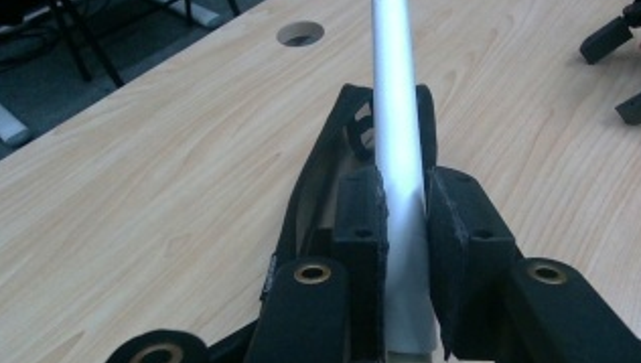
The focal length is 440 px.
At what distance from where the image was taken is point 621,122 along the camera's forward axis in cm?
32.7

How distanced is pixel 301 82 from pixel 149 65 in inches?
51.20

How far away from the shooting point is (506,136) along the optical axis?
0.334 meters

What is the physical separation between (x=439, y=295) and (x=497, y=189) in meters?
0.240

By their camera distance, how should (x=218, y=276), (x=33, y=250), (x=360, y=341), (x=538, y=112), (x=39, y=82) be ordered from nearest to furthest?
(x=360, y=341) → (x=218, y=276) → (x=33, y=250) → (x=538, y=112) → (x=39, y=82)

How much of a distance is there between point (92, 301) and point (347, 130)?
0.201 m

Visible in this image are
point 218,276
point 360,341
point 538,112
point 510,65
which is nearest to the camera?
point 360,341

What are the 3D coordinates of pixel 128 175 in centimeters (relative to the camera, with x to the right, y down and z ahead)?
(-14.9, -0.5, 36.1)

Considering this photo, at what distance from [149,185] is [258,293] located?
0.446 ft

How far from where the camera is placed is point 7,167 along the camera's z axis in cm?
38.6

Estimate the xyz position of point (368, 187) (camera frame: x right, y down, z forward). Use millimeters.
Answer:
(10, 1, 95)

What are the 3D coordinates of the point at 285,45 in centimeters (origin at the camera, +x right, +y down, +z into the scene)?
(-3.5, -14.0, 46.1)

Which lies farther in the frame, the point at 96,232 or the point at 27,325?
the point at 96,232

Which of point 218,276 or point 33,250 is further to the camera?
point 33,250

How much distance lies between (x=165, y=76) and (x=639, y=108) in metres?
0.414

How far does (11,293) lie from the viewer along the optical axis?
0.302m

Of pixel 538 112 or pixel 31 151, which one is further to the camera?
pixel 31 151

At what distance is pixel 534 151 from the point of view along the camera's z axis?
321mm

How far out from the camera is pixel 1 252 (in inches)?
12.82

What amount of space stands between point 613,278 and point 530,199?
7.2cm

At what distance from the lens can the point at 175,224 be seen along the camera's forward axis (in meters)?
0.321

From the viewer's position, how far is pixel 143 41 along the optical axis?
1.661 meters

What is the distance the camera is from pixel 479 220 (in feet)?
0.257
